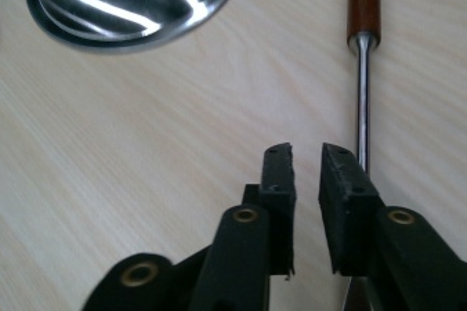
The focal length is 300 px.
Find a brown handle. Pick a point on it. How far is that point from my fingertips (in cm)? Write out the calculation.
Where the fingertips would meet: pixel (299, 162), depth ≈ 11.2 cm
Brown handle: pixel (358, 17), depth ≈ 15.6 cm
Ahead = object depth - fingertip depth = 15.6 - 11.2 = 4.4 cm
Right of the fingertips ≈ 3.4 cm
Down from the fingertips ≈ -7.3 cm
Distance = √(ahead² + right² + down²) = √(4.4² + 3.4² + (-7.3)²) = 9.2 cm
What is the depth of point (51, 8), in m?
0.19
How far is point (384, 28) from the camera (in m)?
0.17
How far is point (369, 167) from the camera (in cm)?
14.3
